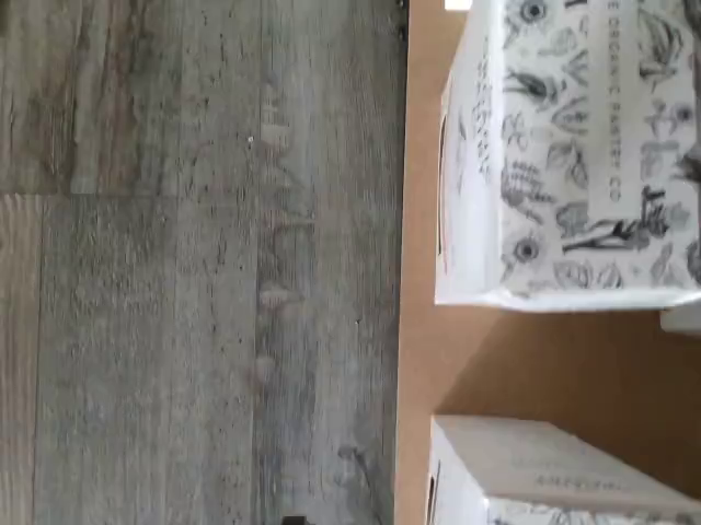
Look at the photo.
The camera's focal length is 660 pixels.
Query: What is the depth value of the point at (x=181, y=47), in meters?
Result: Estimated at 0.453 metres.
Query: The point at (x=217, y=476) is how far from the camera, in meters?
Result: The point at (x=217, y=476) sits about 0.435 metres away.
Query: How far are the point at (x=29, y=467) and the point at (x=131, y=203) from each other, in meters?
Result: It's about 0.185 metres.
Query: what depth is the point at (x=131, y=203) at
Measure in meters.
Result: About 0.445 metres from the camera.
Query: Compared with the point at (x=477, y=462), is the point at (x=71, y=72) farther from the camera? Reply YES or NO.
Result: YES.
